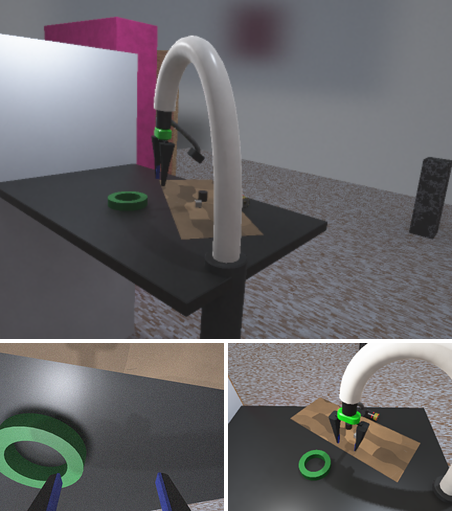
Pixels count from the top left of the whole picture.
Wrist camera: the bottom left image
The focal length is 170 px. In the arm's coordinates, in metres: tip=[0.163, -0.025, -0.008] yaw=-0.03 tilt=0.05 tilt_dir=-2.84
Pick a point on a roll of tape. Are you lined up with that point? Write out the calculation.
Roll of tape: pixel (45, 435)
Spot straight below the gripper: (113, 403)
Error right in the picture ≈ -0.070 m
Error up in the picture ≈ -0.026 m
Picture right, in the arm's axes = (cos(yaw), sin(yaw)) = (cos(-0.03), sin(-0.03)) = (1.000, -0.030)
Picture up, in the arm's axes = (-sin(yaw), cos(yaw)) = (0.030, 1.000)
Move = error right · picture right + error up · picture up = -0.070 · (1.000, -0.030) + (-0.026) · (0.030, 1.000) = (-0.071, -0.024) m
Goal = tip + move = (0.163, -0.025) + (-0.071, -0.024) = (0.092, -0.049) m
Length of the move = √((-0.071)² + (-0.024)²) = 0.075 m
Lined up (within 0.02 m)? 0.075 ≥ 0.02, so no
